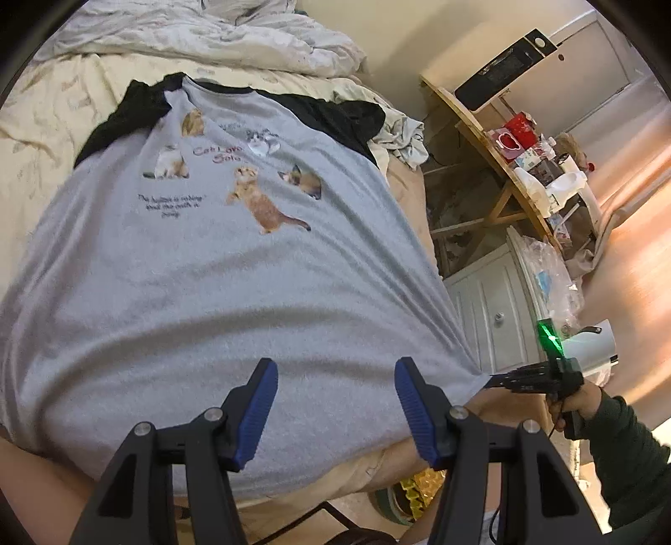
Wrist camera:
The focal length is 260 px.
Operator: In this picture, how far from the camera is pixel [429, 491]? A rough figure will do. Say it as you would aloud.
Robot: Twenty-one inches
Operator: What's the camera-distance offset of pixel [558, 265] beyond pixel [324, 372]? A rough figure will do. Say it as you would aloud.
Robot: Twelve inches
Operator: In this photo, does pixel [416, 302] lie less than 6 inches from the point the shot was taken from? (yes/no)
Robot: No
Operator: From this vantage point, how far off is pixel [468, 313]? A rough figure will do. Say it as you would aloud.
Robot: Twenty-seven inches
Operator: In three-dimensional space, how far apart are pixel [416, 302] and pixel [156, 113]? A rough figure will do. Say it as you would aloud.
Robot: Eighteen inches
